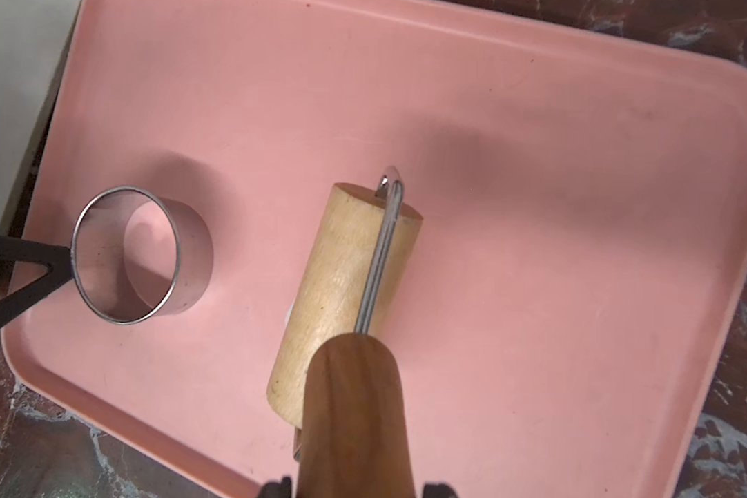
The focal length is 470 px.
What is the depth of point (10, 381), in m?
0.32
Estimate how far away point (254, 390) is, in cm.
26.8
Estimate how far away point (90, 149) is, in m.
0.30
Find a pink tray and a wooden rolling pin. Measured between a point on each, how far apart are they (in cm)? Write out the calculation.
Pink tray: pixel (566, 177), depth ≈ 22.6 cm
Wooden rolling pin: pixel (337, 284), depth ≈ 17.3 cm
Offset in the image plane ≈ 11.8 cm
Depth offset = 22.6 - 17.3 = 5.3 cm
Distance = √(offset in the image plane² + depth offset²) = √(11.8² + 5.3²) = 12.9 cm
